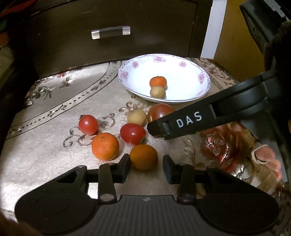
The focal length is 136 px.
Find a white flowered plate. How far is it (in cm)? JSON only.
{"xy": [181, 76], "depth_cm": 28.0}
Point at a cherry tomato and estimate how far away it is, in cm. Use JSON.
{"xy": [88, 124], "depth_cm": 17.3}
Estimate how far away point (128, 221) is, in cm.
4.3
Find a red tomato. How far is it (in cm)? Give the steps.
Pixel: (133, 134)
Edge pixels: (120, 129), (144, 137)
Size in the image = sqrt((144 - 120)^2 + (137 - 129)^2) = 25 px
Actual size: about 3.2 cm
Depth = focal length * actual size / size in the image = 136 * 3.2 / 25 = 17.4 cm
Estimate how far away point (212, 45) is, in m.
0.728
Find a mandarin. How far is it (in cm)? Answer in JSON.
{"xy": [105, 146], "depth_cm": 14.8}
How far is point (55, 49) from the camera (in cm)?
23.5
